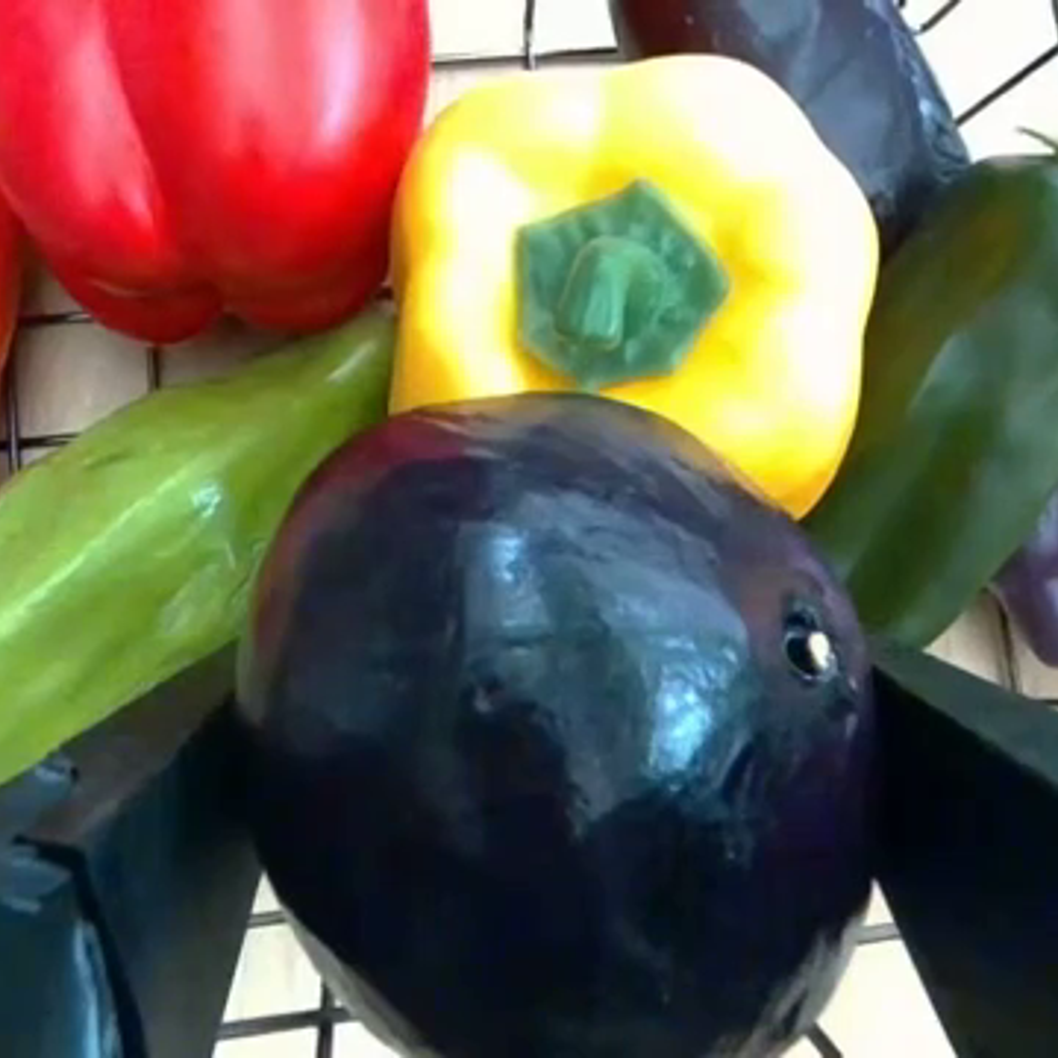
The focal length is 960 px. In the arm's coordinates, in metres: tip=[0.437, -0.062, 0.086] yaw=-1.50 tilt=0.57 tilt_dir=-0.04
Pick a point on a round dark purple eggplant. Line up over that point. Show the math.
Round dark purple eggplant: at (559, 736)
Spot straight below the gripper: (546, 695)
Gap right in the picture ≈ -0.005 m
Gap up in the picture ≈ -0.005 m
Picture right, in the arm's axes = (cos(yaw), sin(yaw)) = (cos(-1.50), sin(-1.50)) = (0.071, -0.997)
Picture up, in the arm's axes = (-sin(yaw), cos(yaw)) = (0.997, 0.071)
Move = gap right × picture right + gap up × picture up = -0.005 × (0.071, -0.997) + (-0.005) × (0.997, 0.071) = (-0.005, 0.005) m
Goal = tip + move = (0.437, -0.062) + (-0.005, 0.005) = (0.432, -0.057) m
Distance to move = √((-0.005)² + 0.005²) = 0.007 m
Lined up already (within 0.02 m)? 0.007 < 0.02, so yes
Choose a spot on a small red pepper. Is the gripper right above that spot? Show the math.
Small red pepper: at (201, 127)
Spot straight below the gripper: (546, 695)
Gap right in the picture ≈ -0.045 m
Gap up in the picture ≈ 0.078 m
Picture right, in the arm's axes = (cos(yaw), sin(yaw)) = (cos(-1.50), sin(-1.50)) = (0.071, -0.997)
Picture up, in the arm's axes = (-sin(yaw), cos(yaw)) = (0.997, 0.071)
Move = gap right × picture right + gap up × picture up = -0.045 × (0.071, -0.997) + 0.078 × (0.997, 0.071) = (0.075, 0.050) m
Goal = tip + move = (0.437, -0.062) + (0.075, 0.050) = (0.512, -0.012) m
Distance to move = √(0.075² + 0.050²) = 0.090 m
Lined up (within 0.02 m)? 0.090 ≥ 0.02, so no
